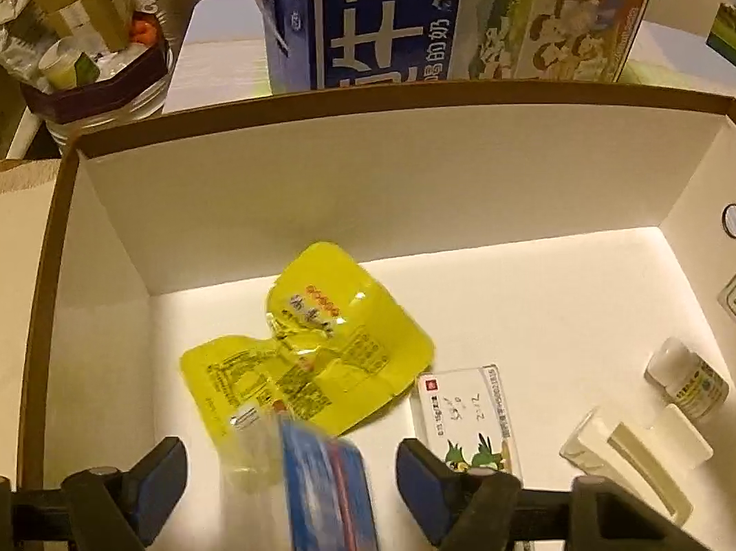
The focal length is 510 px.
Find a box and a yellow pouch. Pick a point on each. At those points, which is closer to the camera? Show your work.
Box: at (89, 3), depth ≈ 72.2 cm
Yellow pouch: at (344, 350), depth ≈ 23.9 cm
Compare the depths: 23.9 < 72.2
Closer: yellow pouch
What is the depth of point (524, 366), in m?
0.248
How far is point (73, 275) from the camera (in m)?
0.174
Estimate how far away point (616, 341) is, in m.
0.249
